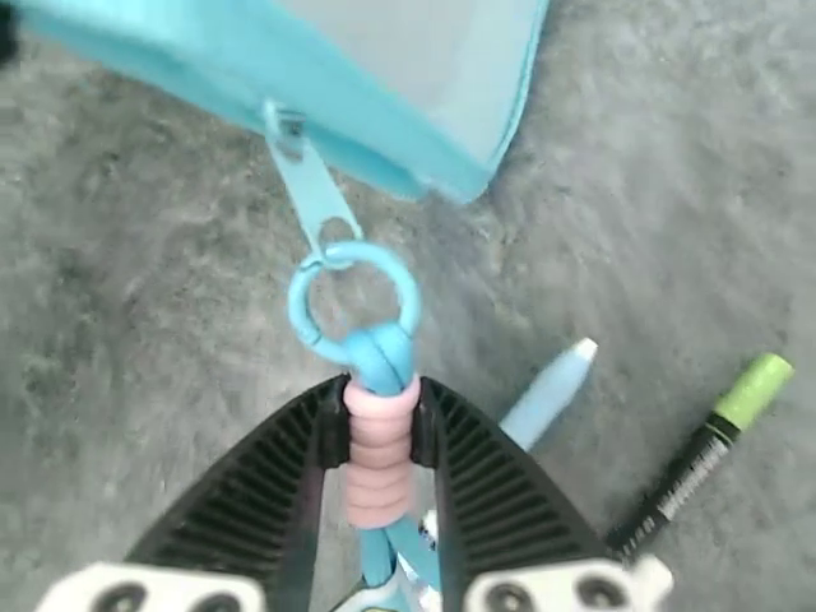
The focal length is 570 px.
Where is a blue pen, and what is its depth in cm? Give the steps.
Position in the image: (548, 383)
Edge pixels: (536, 376), (569, 405)
Span in the image = sqrt((569 - 536)^2 + (405 - 376)^2) = 44 px
Real span: about 1.3 cm
Distance = focal length * real span / span in the image = 570 * 1.3 / 44 = 16.8 cm
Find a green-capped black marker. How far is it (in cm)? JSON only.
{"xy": [701, 460], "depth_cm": 17.6}
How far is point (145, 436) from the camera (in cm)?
16.9
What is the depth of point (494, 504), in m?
0.094
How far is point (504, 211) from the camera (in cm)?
17.1
